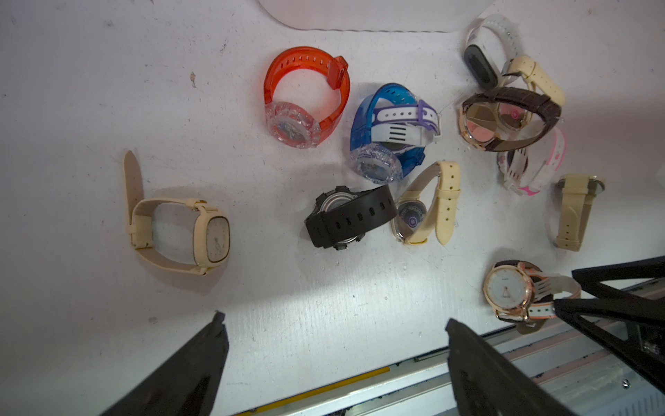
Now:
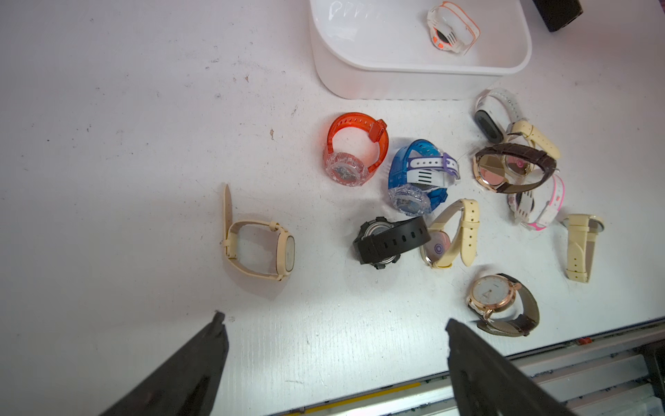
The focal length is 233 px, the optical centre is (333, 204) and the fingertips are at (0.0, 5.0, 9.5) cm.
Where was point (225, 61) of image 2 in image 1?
out of view
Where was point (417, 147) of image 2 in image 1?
[388, 95]
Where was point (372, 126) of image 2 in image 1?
[329, 67]
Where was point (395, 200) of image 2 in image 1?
[358, 164]
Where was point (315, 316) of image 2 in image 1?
[261, 309]
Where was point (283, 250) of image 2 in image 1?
[203, 236]
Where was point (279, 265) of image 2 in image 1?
[198, 256]
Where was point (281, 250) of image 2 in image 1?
[200, 237]
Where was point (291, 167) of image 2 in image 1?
[222, 124]
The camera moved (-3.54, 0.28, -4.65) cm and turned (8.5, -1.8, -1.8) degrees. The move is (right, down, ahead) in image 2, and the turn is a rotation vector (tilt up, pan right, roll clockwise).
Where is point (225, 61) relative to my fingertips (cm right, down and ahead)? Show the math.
In image 1: out of view, so can't triangulate
Depth by eye ≈ 24.2 cm
Right of the camera ≈ -11.2 cm
Down from the camera ≈ -14.0 cm
Offset = (right, down, depth) - fingertips = (-11.2, -14.0, 24.2) - (0.0, 5.0, 9.5) = (-11.2, -19.0, 14.7) cm
Between the fingers? no
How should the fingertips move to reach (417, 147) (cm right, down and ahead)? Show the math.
In image 1: (388, 95)
Lens distortion: small
Without the rotation = (388, 95) rotated by (-8.5, 1.8, 1.8) degrees = (395, 136)
Shift in x = 395 - 417 = -22 px
Pixels from centre = 395 - 333 = 62 px
Depth = (focal length * move right - pixels from centre * move ahead) / shift = (233 * (-3.54) - 62 * (-4.65)) / (-22) = (-824.82 - (-288.3)) / (-22) = -536.52 / (-22) = 24.4 cm
Right of the camera ≈ 8.8 cm
Down from the camera ≈ -5.6 cm
Offset = (right, down, depth) - fingertips = (8.8, -5.6, 24.4) - (0.0, 5.0, 9.5) = (8.8, -10.6, 14.9) cm
Between the fingers? no
